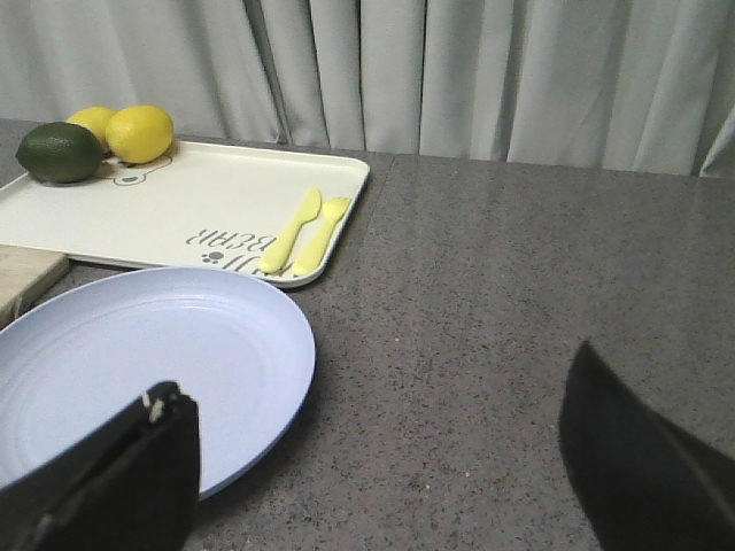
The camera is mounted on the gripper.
please estimate depth for the spot at pixel 203,146
(Unit: millimeters) Digits only.
717
Is the spot at pixel 532,150 more in the foreground than the spot at pixel 650,484? Write 1 for yes and 0 for no.
0
how far is it the spot at pixel 650,484 to the spot at pixel 345,22
(Unit: millimeters) Digits only.
673
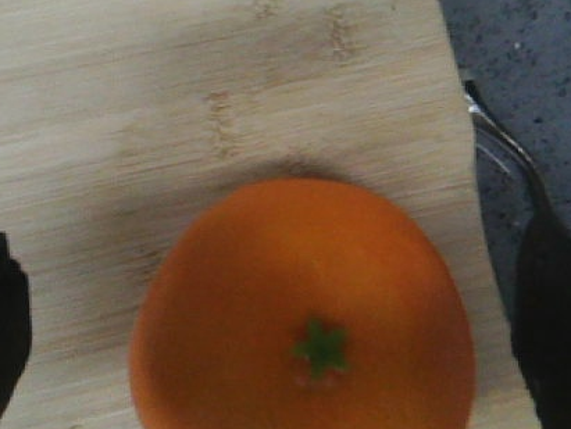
please estimate depth for the spot at pixel 216,224
(Unit: millimeters) Digits only.
153
Is the spot at pixel 264,308 more in the foreground than the spot at pixel 147,232? Write 1 for yes and 0 for no.
1
how far is it the spot at pixel 147,232 to the spot at pixel 54,195
(Unit: millimeters) Digits only.
28
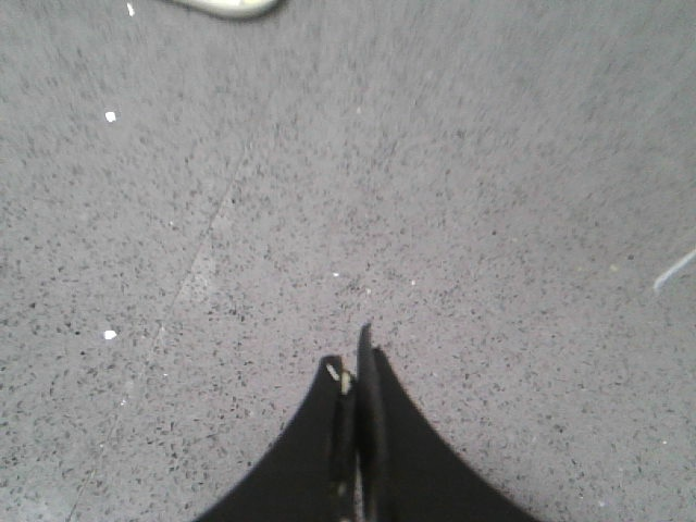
please estimate depth for the spot at pixel 661,197
(Unit: millimeters) Digits only.
347
Is the spot at pixel 688,460 more in the foreground than the spot at pixel 358,408? Write 1 for yes and 0 for no.
0
how far is it the spot at pixel 688,460 to the spot at pixel 461,368
(Unit: millimeters) Digits only.
118
